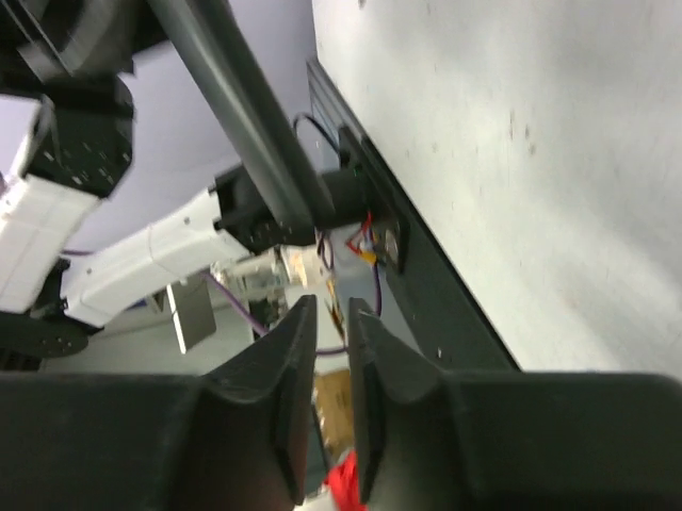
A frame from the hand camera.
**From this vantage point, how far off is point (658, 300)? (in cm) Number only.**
13

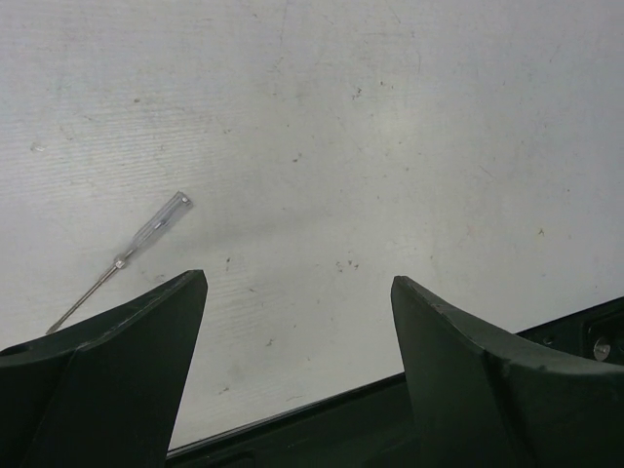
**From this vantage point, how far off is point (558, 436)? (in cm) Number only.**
5

